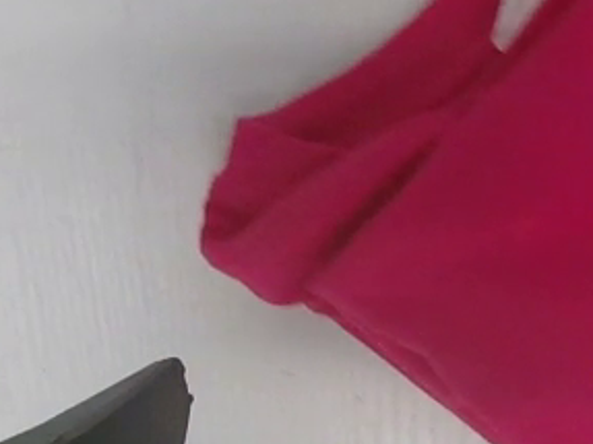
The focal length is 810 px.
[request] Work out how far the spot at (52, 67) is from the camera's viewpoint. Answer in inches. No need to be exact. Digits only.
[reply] 11
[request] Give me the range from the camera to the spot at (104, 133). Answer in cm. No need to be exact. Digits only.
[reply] 27
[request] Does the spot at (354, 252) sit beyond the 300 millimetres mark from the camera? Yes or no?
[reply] No
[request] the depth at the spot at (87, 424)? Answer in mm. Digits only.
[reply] 114
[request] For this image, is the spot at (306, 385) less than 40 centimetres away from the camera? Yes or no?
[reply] Yes
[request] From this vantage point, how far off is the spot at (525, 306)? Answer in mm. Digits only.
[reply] 225
